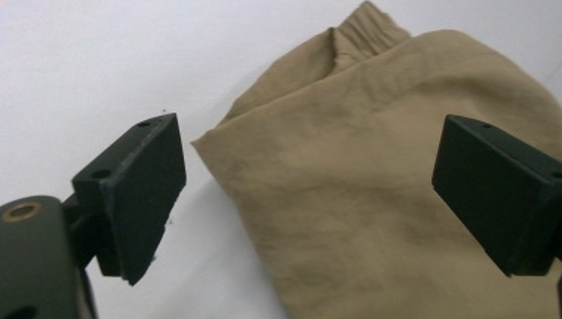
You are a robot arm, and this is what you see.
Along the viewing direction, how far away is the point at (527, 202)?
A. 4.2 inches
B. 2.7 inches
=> B.
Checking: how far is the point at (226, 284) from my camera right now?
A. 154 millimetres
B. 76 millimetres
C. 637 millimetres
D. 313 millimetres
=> A.
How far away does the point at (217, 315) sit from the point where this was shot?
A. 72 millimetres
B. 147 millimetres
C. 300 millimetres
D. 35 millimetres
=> B.
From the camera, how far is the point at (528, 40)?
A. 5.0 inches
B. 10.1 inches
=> B.
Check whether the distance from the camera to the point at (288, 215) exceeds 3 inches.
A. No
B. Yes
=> B.
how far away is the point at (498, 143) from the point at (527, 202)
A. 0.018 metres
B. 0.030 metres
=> A.
